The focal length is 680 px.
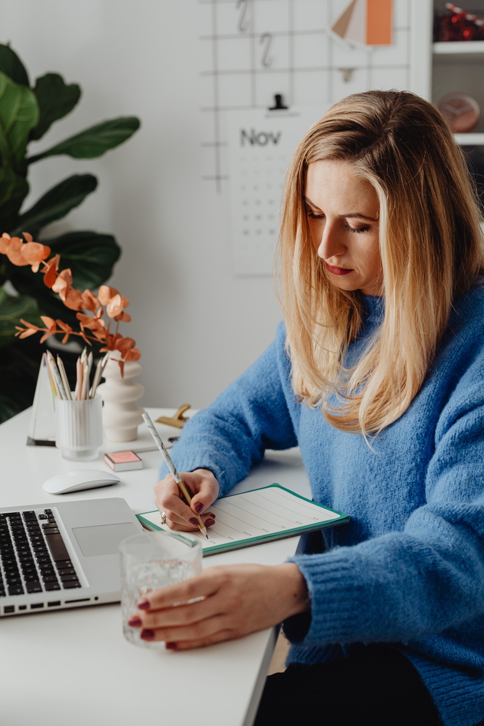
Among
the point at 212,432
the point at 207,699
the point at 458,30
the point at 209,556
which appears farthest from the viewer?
the point at 458,30

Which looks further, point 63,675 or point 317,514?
point 317,514

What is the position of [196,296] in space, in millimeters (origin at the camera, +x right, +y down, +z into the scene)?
(-163, -240, 2457)

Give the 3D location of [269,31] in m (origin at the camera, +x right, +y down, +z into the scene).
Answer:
(0.09, -1.09, 2.24)

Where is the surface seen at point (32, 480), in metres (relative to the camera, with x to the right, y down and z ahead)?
(-0.36, 0.20, 1.16)

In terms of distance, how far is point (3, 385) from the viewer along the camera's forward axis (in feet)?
7.13

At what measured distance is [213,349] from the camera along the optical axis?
2494 millimetres

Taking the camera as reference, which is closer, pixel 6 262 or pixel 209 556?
pixel 209 556

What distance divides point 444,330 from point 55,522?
0.60 metres

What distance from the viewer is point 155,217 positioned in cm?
242

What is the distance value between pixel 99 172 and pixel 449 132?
5.56 feet

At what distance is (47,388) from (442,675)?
890 millimetres

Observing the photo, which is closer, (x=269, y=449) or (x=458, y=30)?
(x=269, y=449)

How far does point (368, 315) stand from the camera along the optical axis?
43.9 inches

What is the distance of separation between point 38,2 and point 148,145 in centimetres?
60

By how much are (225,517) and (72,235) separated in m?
1.53

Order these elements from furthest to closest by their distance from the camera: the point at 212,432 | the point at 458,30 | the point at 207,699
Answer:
the point at 458,30
the point at 212,432
the point at 207,699

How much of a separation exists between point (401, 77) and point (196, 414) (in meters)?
1.54

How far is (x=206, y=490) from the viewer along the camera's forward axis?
0.99 m

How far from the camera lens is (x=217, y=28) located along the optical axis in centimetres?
227

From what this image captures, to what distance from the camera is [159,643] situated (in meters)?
0.68

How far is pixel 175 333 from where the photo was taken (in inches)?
98.0

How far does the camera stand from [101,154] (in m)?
2.16
